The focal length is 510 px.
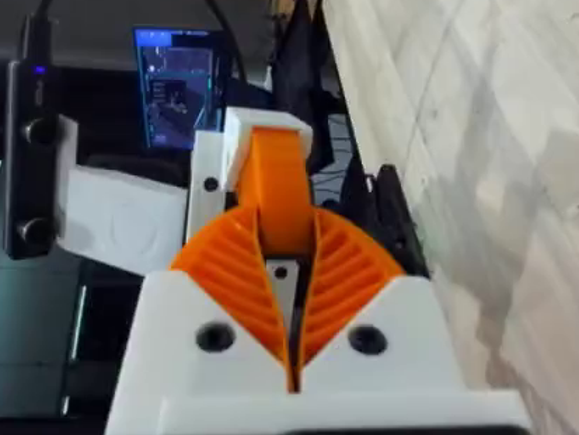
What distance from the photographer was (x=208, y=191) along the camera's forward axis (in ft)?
0.988

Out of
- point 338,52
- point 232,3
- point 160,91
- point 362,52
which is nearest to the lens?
point 362,52

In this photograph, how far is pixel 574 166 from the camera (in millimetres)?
263

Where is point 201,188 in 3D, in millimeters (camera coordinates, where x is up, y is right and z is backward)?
(17, -52, -301)

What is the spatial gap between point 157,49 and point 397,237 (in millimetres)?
1711

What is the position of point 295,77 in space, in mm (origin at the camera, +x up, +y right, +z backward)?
(264, 10, -963)

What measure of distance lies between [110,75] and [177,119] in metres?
1.307

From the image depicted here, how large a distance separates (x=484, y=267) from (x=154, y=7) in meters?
3.024

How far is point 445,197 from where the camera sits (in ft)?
1.297

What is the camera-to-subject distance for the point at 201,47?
6.324 feet

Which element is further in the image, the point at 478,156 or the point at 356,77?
the point at 356,77

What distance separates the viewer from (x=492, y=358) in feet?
1.071

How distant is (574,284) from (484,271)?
79 mm

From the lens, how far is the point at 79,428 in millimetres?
1580

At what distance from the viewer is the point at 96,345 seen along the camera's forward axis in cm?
324.0

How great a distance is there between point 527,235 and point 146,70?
191.0 centimetres

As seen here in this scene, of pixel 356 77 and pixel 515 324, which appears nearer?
pixel 515 324

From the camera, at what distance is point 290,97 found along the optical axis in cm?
100.0

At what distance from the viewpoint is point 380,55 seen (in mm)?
546

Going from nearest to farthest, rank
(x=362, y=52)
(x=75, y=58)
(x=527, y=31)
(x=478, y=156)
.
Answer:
(x=527, y=31), (x=478, y=156), (x=362, y=52), (x=75, y=58)

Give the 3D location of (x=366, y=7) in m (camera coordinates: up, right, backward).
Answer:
(0.249, 0.091, -0.603)

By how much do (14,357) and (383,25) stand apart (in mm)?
3219

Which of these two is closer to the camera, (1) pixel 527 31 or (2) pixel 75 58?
(1) pixel 527 31
